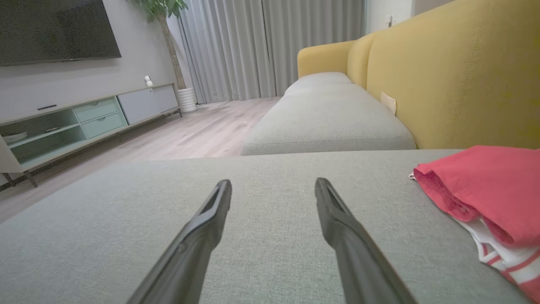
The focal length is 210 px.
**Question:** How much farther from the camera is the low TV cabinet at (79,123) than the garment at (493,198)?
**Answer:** 1.57 meters

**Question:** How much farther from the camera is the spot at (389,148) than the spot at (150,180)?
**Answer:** 0.16 meters

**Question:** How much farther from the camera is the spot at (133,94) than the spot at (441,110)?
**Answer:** 1.77 meters

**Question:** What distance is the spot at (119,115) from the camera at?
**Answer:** 2.13 meters

